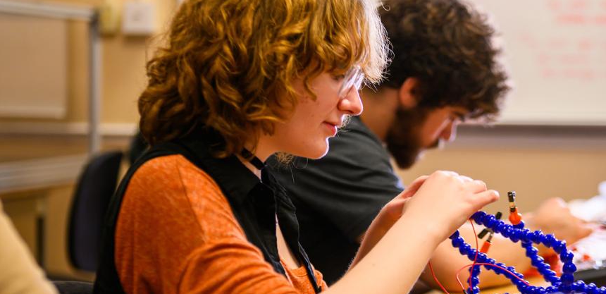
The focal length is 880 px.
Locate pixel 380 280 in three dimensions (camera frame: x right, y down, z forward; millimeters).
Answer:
(88, 152, 992)

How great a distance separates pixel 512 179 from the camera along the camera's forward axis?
3.17 m

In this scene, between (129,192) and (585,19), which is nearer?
(129,192)

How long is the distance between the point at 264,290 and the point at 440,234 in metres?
0.25

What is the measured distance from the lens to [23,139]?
3.40 m

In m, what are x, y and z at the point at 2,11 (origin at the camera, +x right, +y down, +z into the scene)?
(-0.99, -0.44, 2.89)

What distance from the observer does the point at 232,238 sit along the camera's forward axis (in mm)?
971

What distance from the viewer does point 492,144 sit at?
3.17m

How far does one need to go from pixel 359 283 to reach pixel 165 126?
0.34 metres

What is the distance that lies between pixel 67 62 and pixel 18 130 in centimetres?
32

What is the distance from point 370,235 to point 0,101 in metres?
2.35

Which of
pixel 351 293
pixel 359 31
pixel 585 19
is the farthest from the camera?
pixel 585 19

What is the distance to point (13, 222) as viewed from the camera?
10.9 feet

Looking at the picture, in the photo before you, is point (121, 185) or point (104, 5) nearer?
point (121, 185)

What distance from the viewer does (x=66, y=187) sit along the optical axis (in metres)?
3.51

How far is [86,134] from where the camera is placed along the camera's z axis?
11.3ft

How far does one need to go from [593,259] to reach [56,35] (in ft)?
7.53

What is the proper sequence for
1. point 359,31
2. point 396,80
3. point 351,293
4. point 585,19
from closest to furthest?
point 351,293, point 359,31, point 396,80, point 585,19

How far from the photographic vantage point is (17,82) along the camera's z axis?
3.29m

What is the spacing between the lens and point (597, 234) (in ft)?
7.23

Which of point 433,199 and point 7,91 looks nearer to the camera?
point 433,199

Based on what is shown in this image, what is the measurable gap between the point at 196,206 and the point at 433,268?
71 cm

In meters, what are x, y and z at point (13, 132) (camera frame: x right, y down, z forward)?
(-1.11, -0.06, 3.37)
